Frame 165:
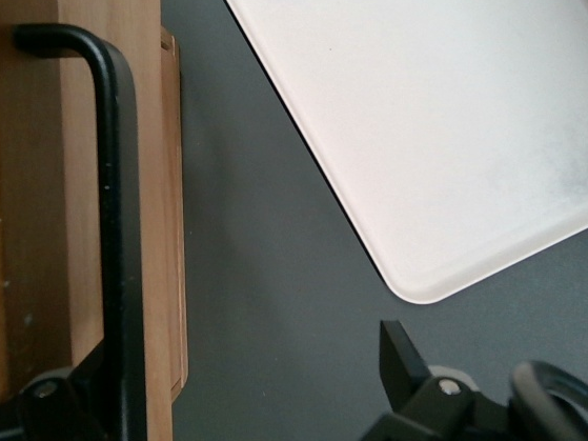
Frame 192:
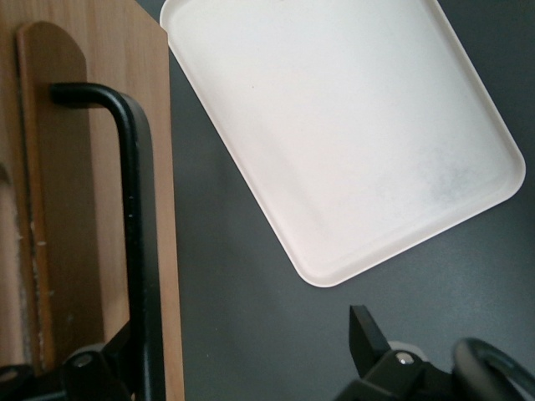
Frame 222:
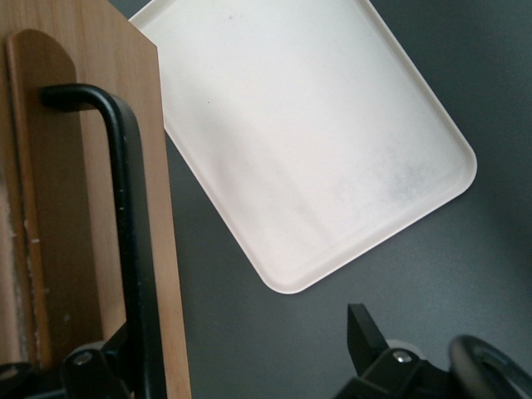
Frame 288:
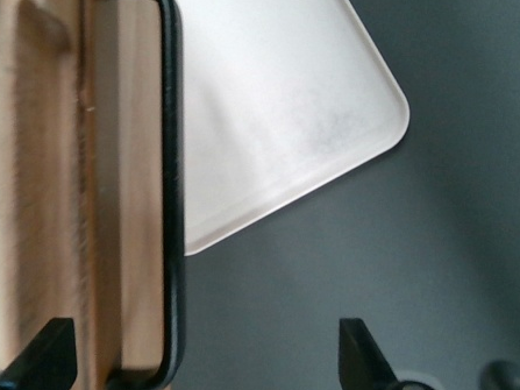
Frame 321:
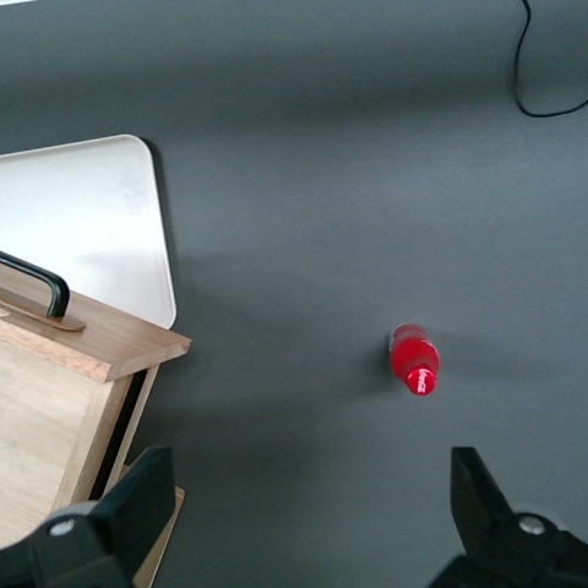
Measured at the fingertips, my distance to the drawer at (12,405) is 41.6 cm.
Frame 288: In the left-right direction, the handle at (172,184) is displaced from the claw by 1.2 cm to the left.
